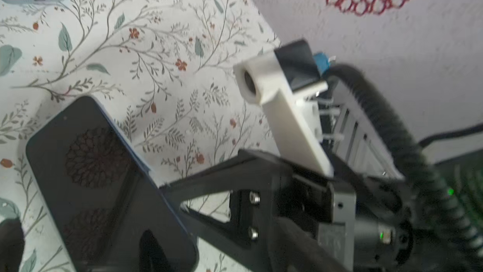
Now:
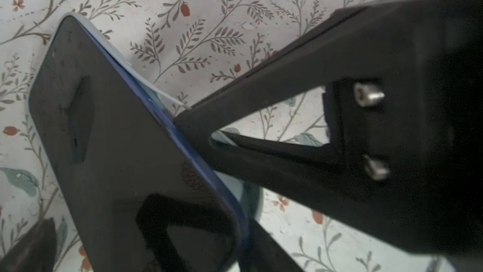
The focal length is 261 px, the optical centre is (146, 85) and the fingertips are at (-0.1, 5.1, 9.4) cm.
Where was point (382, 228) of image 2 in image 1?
[253, 263]
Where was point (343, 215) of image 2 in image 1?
[237, 256]
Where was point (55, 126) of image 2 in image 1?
[51, 170]
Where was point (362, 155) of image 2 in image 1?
[247, 227]
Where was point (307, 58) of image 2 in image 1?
[233, 174]
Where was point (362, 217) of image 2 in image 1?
[245, 257]
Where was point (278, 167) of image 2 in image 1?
[210, 227]
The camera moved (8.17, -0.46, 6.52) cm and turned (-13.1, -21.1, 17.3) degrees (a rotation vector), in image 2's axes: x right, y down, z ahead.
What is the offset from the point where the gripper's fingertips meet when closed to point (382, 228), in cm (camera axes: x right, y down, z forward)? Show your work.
In image 1: (253, 263)
Lens distortion: small, but non-square pixels can throw off triangulation
Depth ~ 7.6 cm
Right of the camera ~ 6.9 cm
Down from the camera ~ 3.9 cm
Offset = (right, down, depth) - fingertips = (6.9, 3.9, 7.6) - (-0.1, 5.1, 9.4) = (7.0, -1.2, -1.8) cm
Between the fingers? no
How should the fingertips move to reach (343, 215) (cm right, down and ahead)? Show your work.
In image 1: (237, 256)
Lens distortion: small, but non-square pixels can throw off triangulation
Depth ~ 8.2 cm
Right of the camera ~ 6.2 cm
Down from the camera ~ 3.8 cm
Offset = (right, down, depth) - fingertips = (6.2, 3.8, 8.2) - (-0.1, 5.1, 9.4) = (6.3, -1.3, -1.2) cm
Between the fingers? no
